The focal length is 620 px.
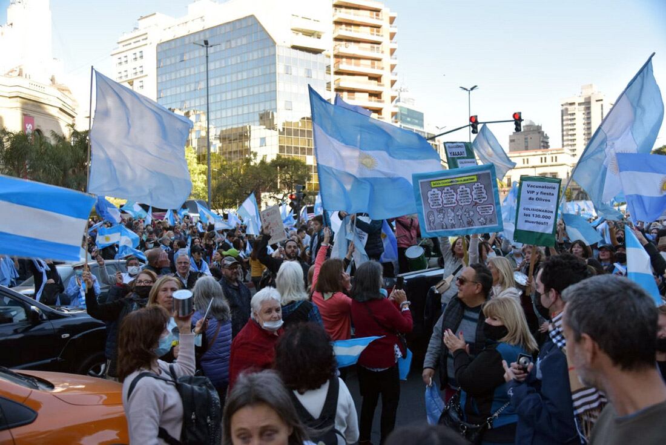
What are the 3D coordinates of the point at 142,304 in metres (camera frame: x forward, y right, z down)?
(5.50, -1.68, 0.73)

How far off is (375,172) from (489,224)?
1.94 metres

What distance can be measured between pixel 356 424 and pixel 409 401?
3.80 m

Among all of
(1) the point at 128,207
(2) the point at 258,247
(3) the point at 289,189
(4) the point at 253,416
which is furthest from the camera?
(3) the point at 289,189

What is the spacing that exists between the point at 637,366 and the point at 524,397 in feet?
3.59

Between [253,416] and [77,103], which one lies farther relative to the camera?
[77,103]

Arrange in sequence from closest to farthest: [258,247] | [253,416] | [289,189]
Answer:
[253,416], [258,247], [289,189]

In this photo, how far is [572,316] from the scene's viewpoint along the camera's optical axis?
2033mm

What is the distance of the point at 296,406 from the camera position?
122 inches

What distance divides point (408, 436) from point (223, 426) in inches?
46.6

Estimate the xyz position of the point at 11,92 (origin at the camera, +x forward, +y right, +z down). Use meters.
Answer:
(56.28, -29.02, -11.69)

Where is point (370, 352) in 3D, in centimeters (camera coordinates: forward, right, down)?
(511, 30, 107)

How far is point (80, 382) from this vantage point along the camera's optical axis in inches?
169

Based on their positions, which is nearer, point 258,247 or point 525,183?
point 525,183

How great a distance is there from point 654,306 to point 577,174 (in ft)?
18.5

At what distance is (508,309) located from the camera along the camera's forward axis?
142 inches

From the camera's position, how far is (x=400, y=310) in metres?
5.44

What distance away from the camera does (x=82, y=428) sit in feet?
12.2

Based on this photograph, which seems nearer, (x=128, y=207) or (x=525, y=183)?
(x=525, y=183)

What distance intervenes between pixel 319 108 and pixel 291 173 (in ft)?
191

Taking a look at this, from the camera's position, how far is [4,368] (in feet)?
13.7

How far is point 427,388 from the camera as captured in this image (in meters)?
4.48

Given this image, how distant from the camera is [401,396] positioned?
7.17 meters
